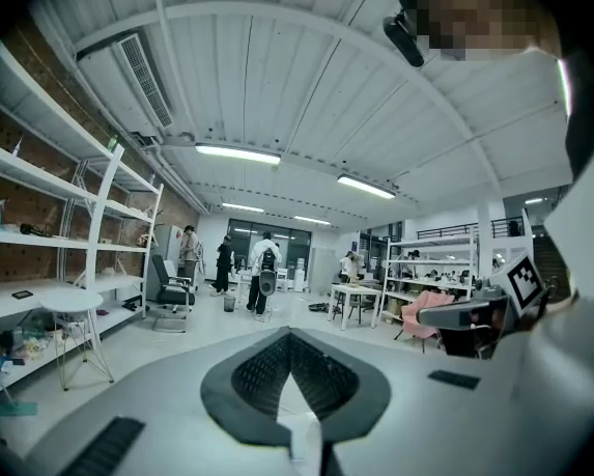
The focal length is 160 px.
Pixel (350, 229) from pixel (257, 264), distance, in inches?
About 160in.
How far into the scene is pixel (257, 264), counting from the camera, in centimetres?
About 279cm.
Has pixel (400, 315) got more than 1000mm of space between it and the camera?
Yes.
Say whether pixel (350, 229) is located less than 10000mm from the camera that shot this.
Yes.
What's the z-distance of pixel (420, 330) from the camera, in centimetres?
About 171cm.
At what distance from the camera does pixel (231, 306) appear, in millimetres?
About 2677mm.
